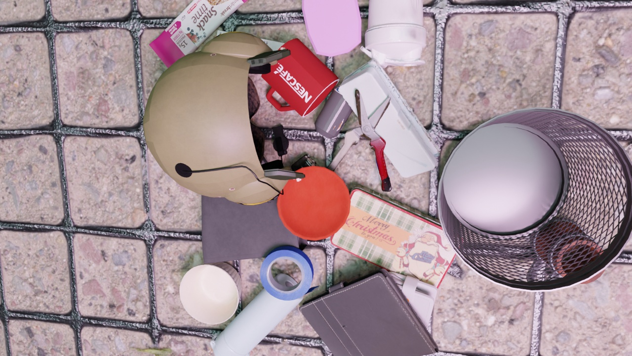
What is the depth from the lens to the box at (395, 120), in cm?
72.3
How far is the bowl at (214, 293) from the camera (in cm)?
85.5
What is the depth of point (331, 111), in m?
0.741
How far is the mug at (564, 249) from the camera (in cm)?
70.4
